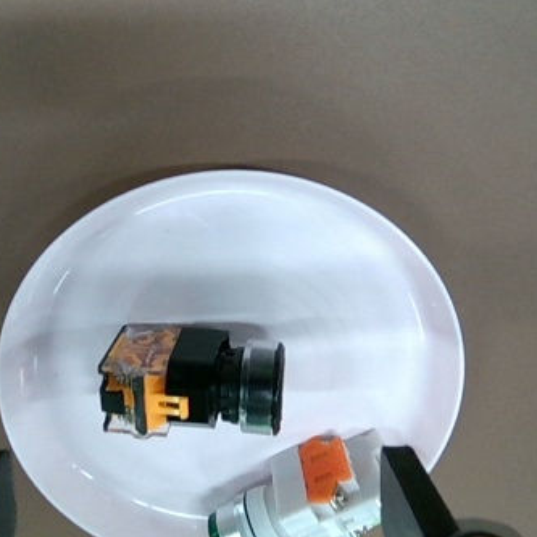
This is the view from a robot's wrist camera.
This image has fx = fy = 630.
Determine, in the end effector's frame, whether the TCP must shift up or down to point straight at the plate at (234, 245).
up
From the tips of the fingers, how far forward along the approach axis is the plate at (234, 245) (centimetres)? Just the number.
8.2
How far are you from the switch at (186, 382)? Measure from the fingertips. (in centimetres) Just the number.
5.8
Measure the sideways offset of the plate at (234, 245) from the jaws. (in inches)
0.4 right
